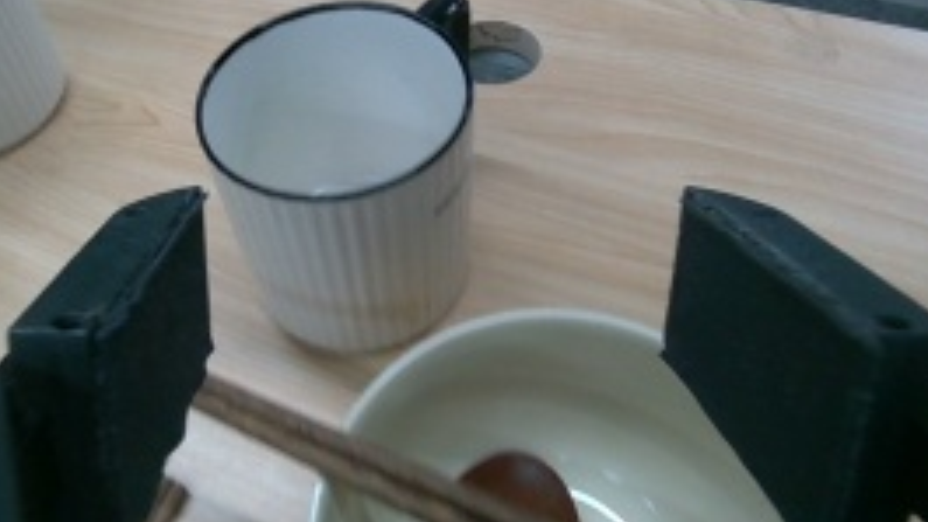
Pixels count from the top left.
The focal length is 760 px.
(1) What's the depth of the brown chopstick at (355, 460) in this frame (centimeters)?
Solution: 18.3
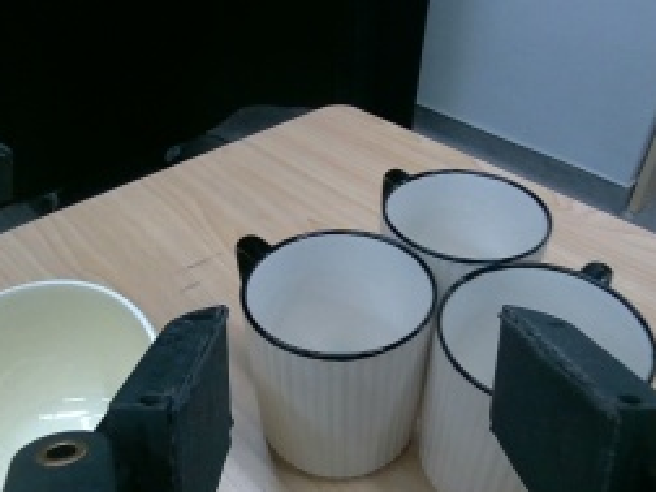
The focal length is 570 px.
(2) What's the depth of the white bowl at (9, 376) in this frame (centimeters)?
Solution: 23.6
